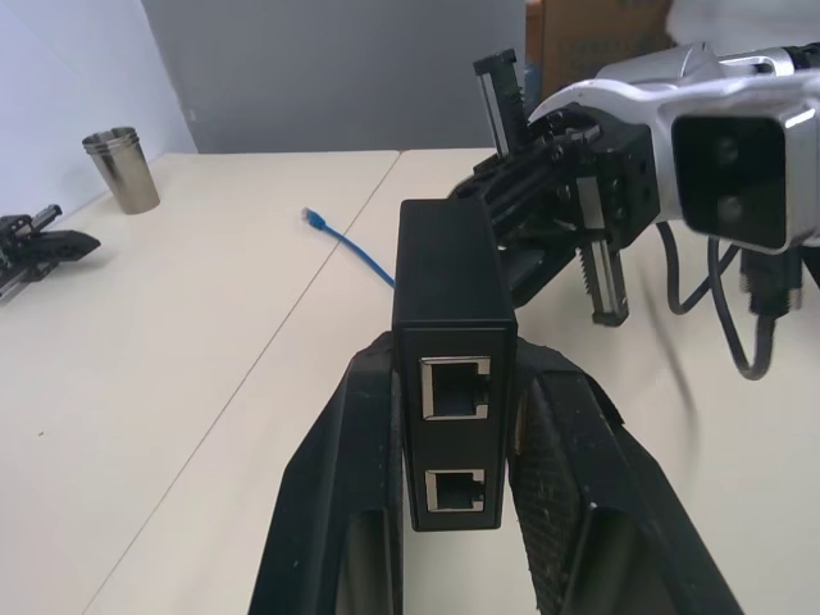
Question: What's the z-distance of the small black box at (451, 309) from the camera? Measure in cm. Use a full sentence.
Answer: The small black box at (451, 309) appears at a camera distance of 8.4 centimetres.

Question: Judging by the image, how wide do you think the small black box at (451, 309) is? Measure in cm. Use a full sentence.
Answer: Width-wise, the small black box at (451, 309) comes in at 2.0 centimetres.

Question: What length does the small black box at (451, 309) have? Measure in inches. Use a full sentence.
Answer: Physically, the small black box at (451, 309) is about 2.9 inches in length.

